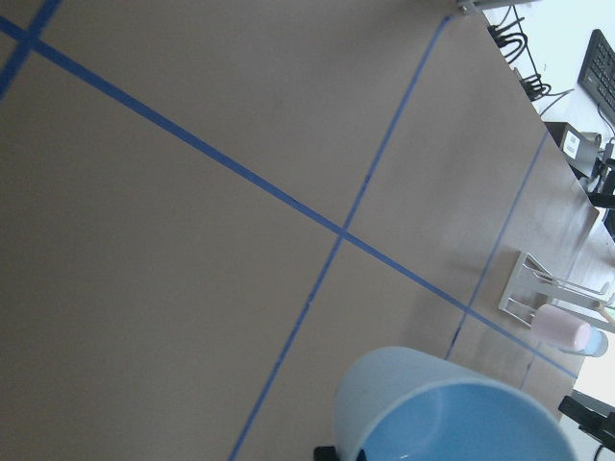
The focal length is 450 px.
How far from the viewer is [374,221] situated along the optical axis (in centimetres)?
63.2

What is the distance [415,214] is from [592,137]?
0.796 metres

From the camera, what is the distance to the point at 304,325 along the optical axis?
23.17 inches

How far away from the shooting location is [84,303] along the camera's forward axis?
409mm

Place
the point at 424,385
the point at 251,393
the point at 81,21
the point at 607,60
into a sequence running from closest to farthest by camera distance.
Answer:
the point at 424,385
the point at 81,21
the point at 251,393
the point at 607,60

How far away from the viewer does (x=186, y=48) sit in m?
0.419

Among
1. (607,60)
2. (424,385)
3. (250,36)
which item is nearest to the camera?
(424,385)

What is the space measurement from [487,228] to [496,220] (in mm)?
28

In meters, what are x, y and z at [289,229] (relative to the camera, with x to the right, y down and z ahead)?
(-0.022, -0.005, 0.540)

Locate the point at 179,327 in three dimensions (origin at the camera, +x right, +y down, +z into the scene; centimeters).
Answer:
(-13.7, 10.1, 47.5)

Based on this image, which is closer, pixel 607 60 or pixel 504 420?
pixel 504 420

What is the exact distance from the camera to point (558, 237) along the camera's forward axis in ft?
3.426

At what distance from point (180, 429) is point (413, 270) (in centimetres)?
41.1

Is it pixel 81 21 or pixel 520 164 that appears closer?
pixel 81 21

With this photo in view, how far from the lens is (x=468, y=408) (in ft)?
0.718

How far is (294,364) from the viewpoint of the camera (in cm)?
59.3

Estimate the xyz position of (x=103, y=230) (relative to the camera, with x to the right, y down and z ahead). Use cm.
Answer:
(-18.6, -0.2, 40.6)

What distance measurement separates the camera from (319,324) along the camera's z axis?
60.6 cm

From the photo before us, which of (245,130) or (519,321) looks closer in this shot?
(245,130)

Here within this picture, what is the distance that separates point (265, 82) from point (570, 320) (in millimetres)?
718

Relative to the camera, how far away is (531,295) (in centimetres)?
101.5

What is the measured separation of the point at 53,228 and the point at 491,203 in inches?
27.92

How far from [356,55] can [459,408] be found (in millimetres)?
446
